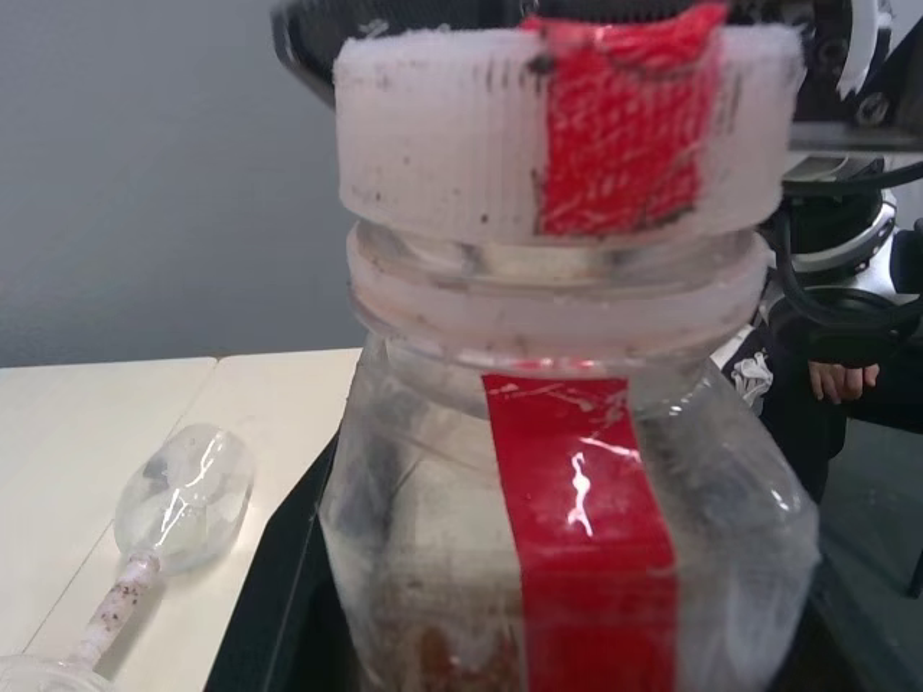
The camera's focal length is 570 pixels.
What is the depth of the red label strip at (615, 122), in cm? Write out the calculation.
Real size: about 1.8 cm
Endpoints: (547, 128), (709, 114)
Size in pixels = sqrt((709 - 547)^2 + (128 - 114)^2) = 163 px
Depth = focal length * real size / size in pixels = 570 * 1.8 / 163 = 6.3 cm
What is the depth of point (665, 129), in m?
0.059
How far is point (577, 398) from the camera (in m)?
0.062
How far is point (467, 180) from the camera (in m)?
0.064
